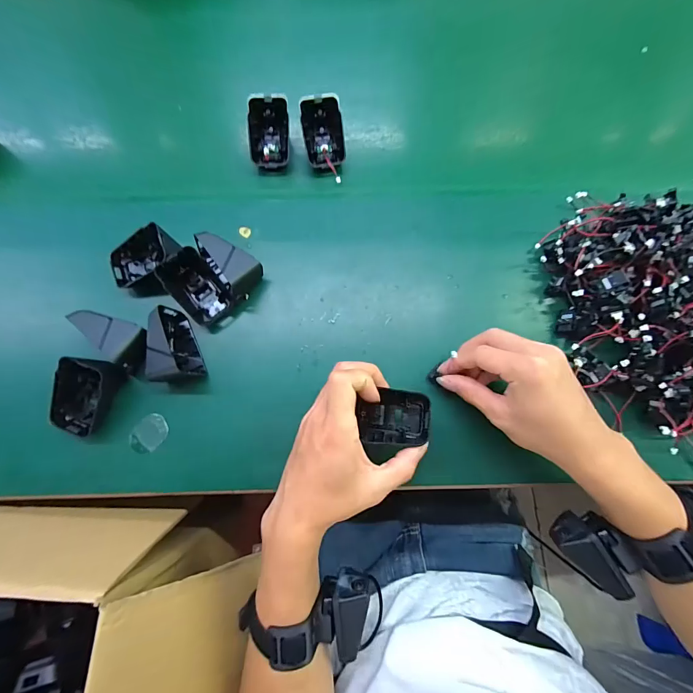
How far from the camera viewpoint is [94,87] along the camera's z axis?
589 mm

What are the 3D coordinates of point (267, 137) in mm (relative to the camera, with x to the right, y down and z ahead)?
(-89, -236, 393)

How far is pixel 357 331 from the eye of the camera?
35.4cm

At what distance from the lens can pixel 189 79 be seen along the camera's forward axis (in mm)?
714

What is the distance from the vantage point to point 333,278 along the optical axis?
1.183ft

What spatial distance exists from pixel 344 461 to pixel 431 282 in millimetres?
206

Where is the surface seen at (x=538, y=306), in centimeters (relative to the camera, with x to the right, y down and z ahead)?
(19.7, -4.2, 36.5)

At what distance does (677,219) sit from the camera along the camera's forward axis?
305 millimetres

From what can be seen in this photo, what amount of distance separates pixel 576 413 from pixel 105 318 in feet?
1.291

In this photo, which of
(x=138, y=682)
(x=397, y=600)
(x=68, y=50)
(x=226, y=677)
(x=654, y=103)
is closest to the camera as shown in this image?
(x=138, y=682)

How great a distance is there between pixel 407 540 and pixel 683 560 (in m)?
0.260

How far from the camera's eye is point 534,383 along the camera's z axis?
26.2cm

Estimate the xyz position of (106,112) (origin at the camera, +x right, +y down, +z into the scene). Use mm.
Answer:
(-436, -425, 627)

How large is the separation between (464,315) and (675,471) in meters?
0.243

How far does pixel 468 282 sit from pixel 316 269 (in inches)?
6.20

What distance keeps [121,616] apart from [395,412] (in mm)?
246

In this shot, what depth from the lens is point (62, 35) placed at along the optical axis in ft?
1.734

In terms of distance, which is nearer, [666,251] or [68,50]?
[666,251]

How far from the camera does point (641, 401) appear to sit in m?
0.325

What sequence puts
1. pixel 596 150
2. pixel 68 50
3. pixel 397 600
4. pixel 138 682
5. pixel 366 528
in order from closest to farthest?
pixel 138 682 < pixel 397 600 < pixel 366 528 < pixel 68 50 < pixel 596 150

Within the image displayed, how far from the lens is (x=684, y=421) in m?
0.308

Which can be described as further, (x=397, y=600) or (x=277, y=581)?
(x=397, y=600)

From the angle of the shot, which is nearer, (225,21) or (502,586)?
(502,586)
